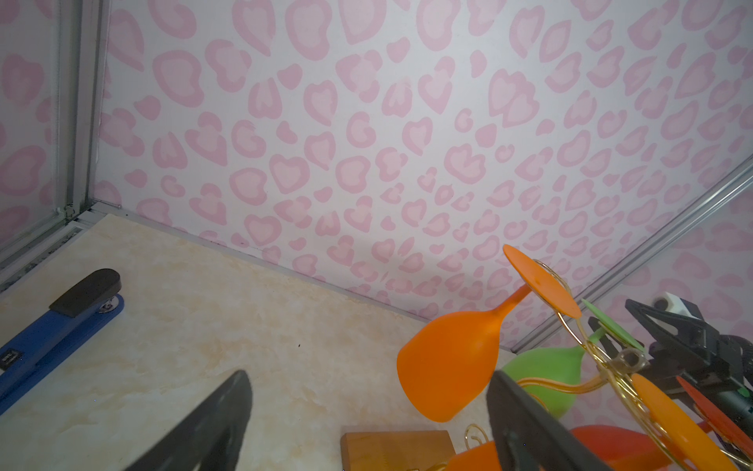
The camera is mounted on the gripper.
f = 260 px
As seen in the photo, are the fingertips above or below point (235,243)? below
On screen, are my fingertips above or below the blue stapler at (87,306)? below
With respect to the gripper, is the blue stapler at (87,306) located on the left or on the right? left
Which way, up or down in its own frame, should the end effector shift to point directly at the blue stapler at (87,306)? down
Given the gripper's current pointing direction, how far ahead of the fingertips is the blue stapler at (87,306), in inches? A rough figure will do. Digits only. 7
